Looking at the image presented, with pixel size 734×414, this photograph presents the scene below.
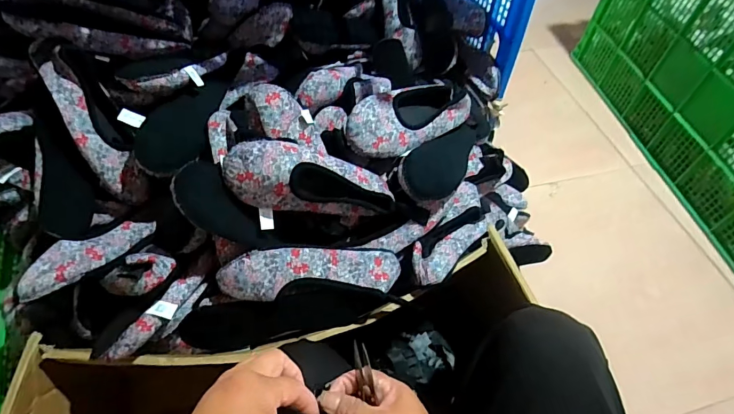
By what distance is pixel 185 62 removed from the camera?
2.257 ft

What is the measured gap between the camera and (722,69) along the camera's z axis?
3.683 ft

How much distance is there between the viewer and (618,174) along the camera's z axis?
1260 mm

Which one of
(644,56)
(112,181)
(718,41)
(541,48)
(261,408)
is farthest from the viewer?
(541,48)

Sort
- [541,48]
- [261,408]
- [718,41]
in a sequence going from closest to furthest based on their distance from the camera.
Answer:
[261,408] < [718,41] < [541,48]

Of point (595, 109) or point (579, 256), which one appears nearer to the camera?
point (579, 256)

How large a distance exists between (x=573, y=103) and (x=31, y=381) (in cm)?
153.9

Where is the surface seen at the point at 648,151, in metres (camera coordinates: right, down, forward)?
(0.889, -0.175, 1.333)

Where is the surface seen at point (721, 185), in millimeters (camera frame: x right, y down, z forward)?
(938, -56, 1119)

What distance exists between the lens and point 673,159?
1255 mm

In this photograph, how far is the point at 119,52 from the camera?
2.338ft

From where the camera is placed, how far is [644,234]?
1.145m

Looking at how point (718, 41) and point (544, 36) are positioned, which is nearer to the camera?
point (718, 41)

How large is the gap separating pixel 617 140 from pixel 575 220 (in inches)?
13.73

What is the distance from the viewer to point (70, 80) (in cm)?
61.3

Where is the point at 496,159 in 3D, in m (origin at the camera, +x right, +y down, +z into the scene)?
(0.242, -0.089, 0.791)

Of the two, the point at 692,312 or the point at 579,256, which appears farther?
the point at 579,256

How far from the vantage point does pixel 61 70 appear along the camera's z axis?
61.2 cm

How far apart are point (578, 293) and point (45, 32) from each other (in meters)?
1.321

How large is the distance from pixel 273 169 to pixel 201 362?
0.978ft

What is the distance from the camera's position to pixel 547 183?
123.2 centimetres

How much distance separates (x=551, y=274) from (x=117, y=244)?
1110 mm

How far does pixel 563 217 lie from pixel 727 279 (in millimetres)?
401
